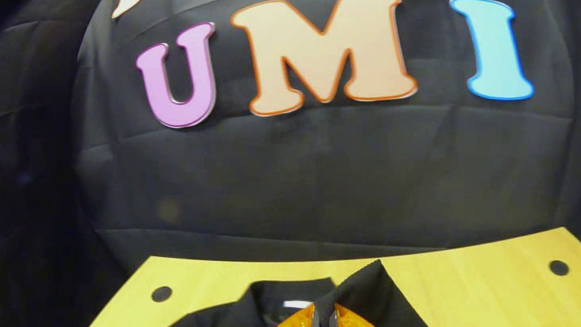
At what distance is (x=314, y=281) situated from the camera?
405 millimetres

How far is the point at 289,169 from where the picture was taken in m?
0.586

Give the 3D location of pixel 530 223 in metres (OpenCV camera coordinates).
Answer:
(0.580, 0.127, 0.420)

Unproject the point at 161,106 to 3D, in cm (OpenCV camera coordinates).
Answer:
(-34.3, -18.9, 63.0)

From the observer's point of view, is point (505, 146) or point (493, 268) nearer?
point (493, 268)

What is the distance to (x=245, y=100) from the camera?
57.2cm

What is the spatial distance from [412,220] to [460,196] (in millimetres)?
128

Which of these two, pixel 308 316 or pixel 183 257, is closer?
pixel 308 316

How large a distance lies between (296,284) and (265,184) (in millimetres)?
282

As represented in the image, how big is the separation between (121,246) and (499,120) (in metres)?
1.254

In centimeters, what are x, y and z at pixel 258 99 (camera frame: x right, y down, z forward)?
(-7.1, -16.4, 56.4)

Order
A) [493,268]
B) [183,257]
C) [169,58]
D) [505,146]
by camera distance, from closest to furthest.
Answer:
[493,268]
[505,146]
[169,58]
[183,257]

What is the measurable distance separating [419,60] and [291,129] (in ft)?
1.047

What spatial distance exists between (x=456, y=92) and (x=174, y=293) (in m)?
0.731

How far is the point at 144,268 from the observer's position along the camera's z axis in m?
0.512

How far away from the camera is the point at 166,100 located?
2.042 feet

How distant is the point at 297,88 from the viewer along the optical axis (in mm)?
539

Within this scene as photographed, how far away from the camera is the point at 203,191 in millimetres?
664

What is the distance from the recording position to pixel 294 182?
1.935 ft

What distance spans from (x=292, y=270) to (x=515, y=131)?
0.589 metres

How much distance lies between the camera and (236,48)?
1.774 feet

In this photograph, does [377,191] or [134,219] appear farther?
[134,219]

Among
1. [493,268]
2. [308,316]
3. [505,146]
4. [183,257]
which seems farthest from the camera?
[183,257]
